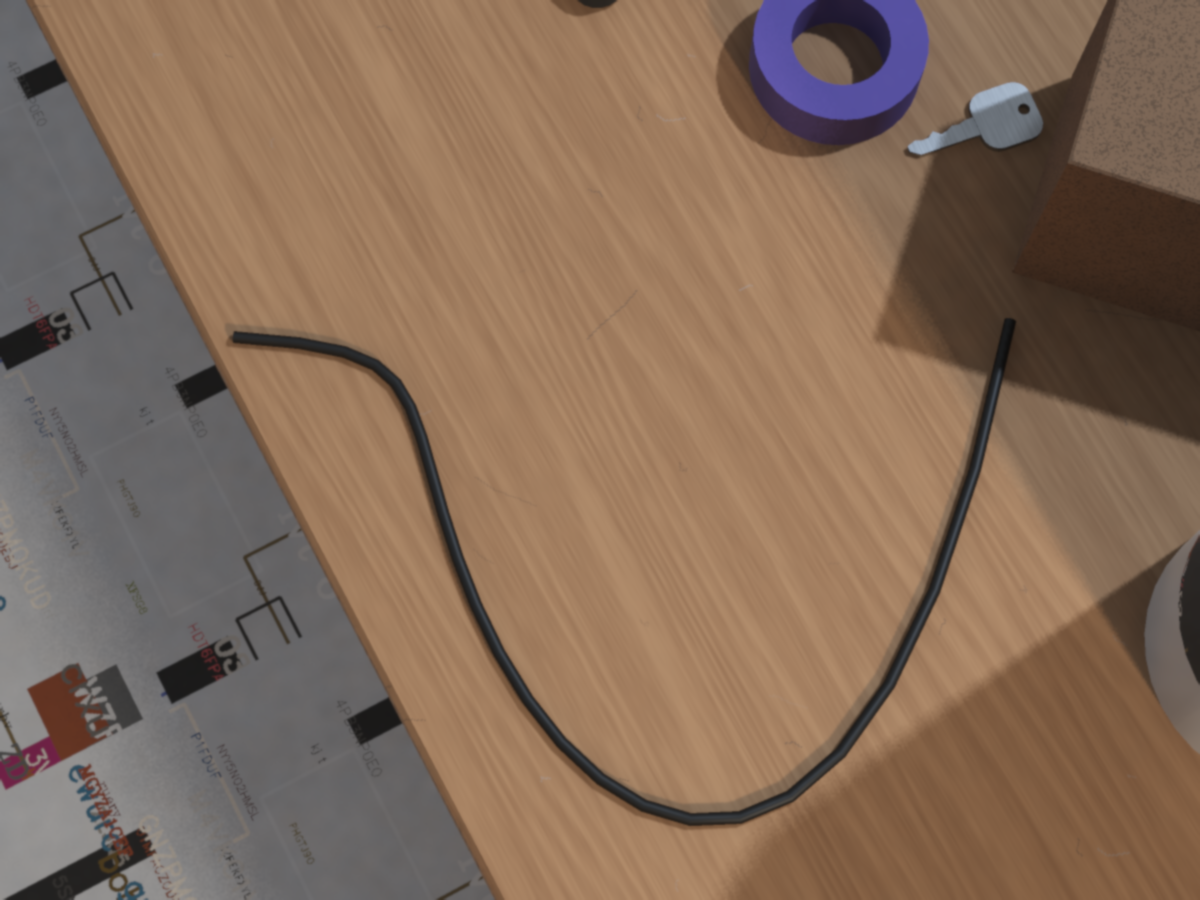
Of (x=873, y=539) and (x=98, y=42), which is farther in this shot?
(x=98, y=42)

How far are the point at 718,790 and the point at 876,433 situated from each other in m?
0.12

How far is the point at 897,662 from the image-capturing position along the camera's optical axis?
2.238 feet

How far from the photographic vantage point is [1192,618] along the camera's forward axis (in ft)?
2.09

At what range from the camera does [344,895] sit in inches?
50.28

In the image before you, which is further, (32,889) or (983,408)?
(32,889)

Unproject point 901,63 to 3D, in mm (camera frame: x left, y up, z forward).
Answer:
(-96, 123, 724)

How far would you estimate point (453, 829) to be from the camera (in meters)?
1.29

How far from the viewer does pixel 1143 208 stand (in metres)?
0.65

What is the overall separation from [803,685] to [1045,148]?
19.6cm

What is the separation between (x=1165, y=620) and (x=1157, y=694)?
30mm

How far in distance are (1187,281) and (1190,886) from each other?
18.1 cm

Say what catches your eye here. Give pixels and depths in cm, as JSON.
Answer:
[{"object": "key", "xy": [990, 122], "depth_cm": 73.6}]

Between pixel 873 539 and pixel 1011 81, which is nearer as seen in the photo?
pixel 873 539

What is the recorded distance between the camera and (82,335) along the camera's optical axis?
137.3 centimetres

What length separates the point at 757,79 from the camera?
73.2 centimetres

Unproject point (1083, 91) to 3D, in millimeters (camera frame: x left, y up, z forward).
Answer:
(-143, 106, 671)

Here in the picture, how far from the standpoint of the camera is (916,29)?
728 millimetres
